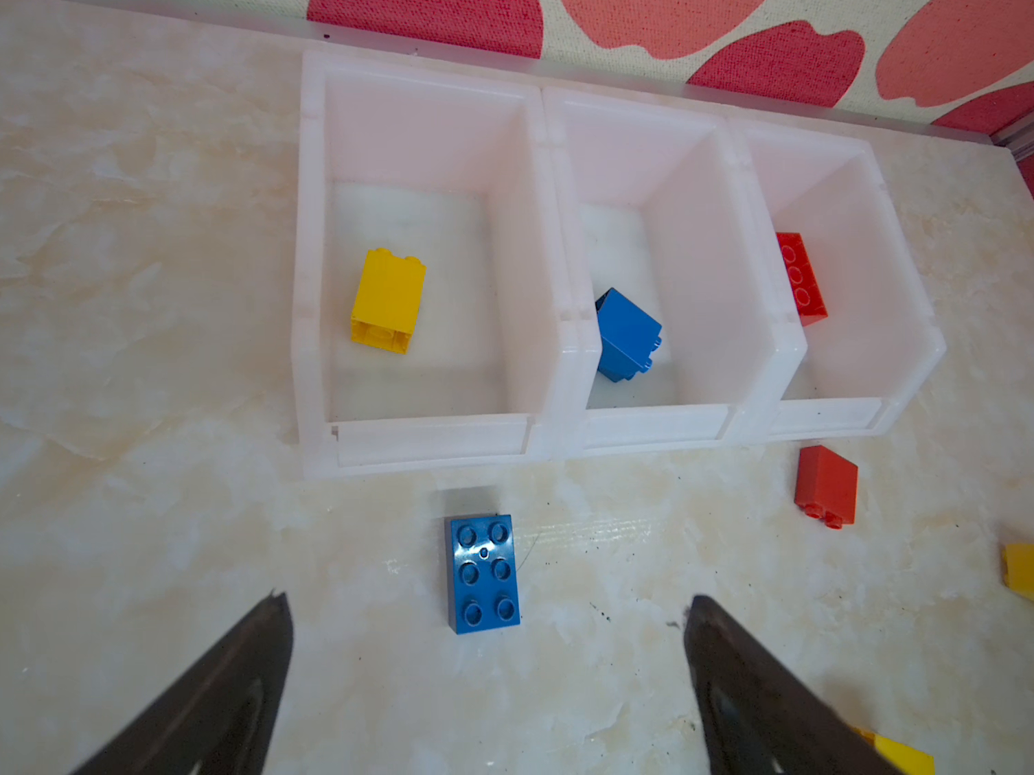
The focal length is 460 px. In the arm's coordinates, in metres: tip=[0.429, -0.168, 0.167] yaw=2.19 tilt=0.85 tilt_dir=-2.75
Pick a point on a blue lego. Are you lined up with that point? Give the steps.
Blue lego: at (485, 596)
Spot straight below the gripper: (409, 571)
Gap right in the picture: about 0.035 m
Gap up in the picture: about -0.011 m
Picture right, in the arm's axes = (cos(yaw), sin(yaw)) = (cos(2.19), sin(2.19)) = (-0.580, 0.814)
Picture up, in the arm's axes = (-sin(yaw), cos(yaw)) = (-0.814, -0.580)
Move = gap right * picture right + gap up * picture up = 0.035 * (-0.580, 0.814) + (-0.011) * (-0.814, -0.580) = (-0.011, 0.035) m
Target = tip + move = (0.429, -0.168) + (-0.011, 0.035) = (0.418, -0.133) m
Distance to move = sqrt((-0.011)^2 + 0.035^2) = 0.037 m
Lined up (within 0.02 m)? 0.037 >= 0.02, so no
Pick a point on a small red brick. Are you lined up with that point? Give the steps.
Small red brick: at (829, 476)
Spot straight below the gripper: (409, 571)
Gap right in the picture: about 0.271 m
Gap up in the picture: about 0.048 m
Picture right, in the arm's axes = (cos(yaw), sin(yaw)) = (cos(2.19), sin(2.19)) = (-0.580, 0.814)
Picture up, in the arm's axes = (-sin(yaw), cos(yaw)) = (-0.814, -0.580)
Move = gap right * picture right + gap up * picture up = 0.271 * (-0.580, 0.814) + 0.048 * (-0.814, -0.580) = (-0.196, 0.193) m
Target = tip + move = (0.429, -0.168) + (-0.196, 0.193) = (0.233, 0.025) m
Distance to move = sqrt((-0.196)^2 + 0.193^2) = 0.275 m
Lined up (within 0.02 m)? 0.275 >= 0.02, so no
